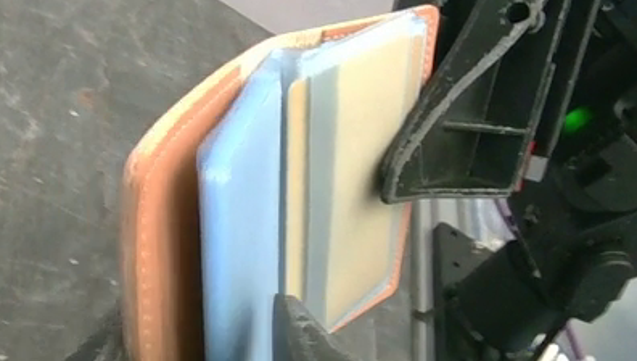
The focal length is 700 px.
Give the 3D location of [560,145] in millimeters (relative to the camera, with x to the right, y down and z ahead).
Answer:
(120, -17, 375)

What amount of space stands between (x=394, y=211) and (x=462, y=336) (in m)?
0.284

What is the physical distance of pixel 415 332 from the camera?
0.480m

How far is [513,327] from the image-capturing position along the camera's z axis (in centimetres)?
47.8

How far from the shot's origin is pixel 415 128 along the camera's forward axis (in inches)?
8.52

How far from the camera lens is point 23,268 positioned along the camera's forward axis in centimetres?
32.8

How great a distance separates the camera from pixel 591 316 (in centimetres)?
45.5

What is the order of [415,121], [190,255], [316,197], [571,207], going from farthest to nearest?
[571,207]
[415,121]
[316,197]
[190,255]

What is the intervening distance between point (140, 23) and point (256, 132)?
465mm

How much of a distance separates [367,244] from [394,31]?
2.49 inches

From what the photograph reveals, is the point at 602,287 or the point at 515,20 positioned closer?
the point at 515,20

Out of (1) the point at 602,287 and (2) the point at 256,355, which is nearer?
(2) the point at 256,355

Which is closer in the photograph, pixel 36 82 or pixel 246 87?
pixel 246 87

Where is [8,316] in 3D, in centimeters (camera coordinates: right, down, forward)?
(-14.5, 6.3, 30.4)

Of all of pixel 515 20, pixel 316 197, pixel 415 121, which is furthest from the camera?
pixel 515 20

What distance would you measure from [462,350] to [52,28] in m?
0.364

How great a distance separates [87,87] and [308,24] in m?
0.309

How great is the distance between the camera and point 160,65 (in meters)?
0.533

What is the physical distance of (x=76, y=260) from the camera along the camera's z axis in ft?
1.151

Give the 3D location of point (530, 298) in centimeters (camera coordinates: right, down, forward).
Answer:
(13.3, 7.7, 46.6)

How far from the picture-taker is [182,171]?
0.115 metres

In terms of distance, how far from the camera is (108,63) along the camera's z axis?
1.624 feet
